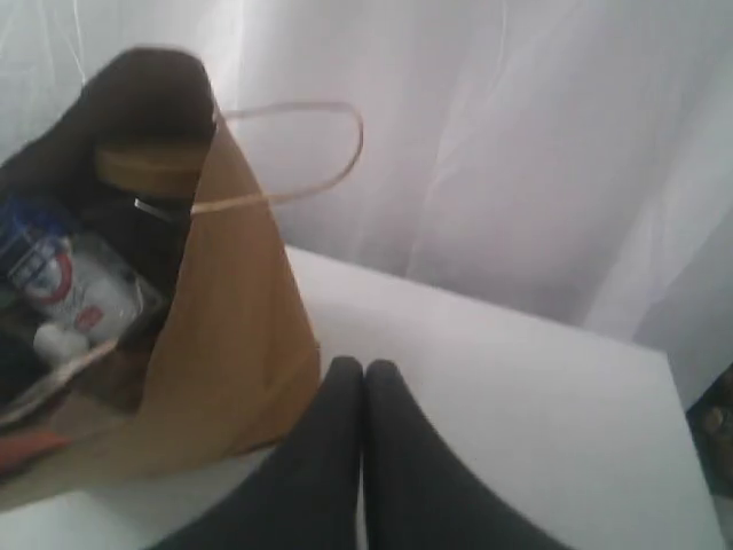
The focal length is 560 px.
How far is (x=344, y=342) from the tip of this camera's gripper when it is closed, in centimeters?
41.8

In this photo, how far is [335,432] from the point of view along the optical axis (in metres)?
0.09

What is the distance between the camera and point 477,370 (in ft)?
1.74

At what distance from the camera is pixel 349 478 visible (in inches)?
2.98

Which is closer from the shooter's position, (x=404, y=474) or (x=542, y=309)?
(x=404, y=474)

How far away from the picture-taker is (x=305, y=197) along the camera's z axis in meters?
0.69

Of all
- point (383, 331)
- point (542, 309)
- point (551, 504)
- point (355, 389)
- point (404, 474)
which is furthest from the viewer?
point (542, 309)

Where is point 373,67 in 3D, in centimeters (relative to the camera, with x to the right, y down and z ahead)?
(0.9, -18.4, 57.2)

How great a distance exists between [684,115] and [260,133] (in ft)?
1.41

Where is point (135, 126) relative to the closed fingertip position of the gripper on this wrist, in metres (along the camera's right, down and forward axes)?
(-0.132, -0.103, 0.210)

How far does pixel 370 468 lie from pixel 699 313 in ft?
2.26

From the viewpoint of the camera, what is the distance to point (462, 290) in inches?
28.23

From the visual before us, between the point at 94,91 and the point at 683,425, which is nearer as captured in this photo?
the point at 94,91

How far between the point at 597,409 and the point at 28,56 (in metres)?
0.72

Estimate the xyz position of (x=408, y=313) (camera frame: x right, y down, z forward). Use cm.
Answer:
(4.5, 6.5, 57.7)

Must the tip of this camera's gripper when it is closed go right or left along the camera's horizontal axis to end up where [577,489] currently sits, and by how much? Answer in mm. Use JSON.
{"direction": "right", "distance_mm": 168}

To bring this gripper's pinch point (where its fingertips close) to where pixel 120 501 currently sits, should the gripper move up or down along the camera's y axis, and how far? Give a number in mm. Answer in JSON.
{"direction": "down", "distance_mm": 143}

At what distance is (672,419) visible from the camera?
518mm

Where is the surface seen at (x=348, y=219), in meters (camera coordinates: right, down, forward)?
(-0.020, -0.037, 0.693)

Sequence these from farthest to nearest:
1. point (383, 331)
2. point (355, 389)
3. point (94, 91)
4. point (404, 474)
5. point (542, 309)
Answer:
1. point (542, 309)
2. point (383, 331)
3. point (94, 91)
4. point (355, 389)
5. point (404, 474)

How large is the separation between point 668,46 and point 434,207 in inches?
10.86

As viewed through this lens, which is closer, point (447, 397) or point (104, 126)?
point (104, 126)

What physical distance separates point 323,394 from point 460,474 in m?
0.03

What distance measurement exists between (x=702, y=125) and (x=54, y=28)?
2.210ft

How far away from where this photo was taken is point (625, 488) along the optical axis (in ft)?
1.49

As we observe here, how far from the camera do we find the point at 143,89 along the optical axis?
0.32 meters

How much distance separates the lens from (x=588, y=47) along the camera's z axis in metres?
0.51
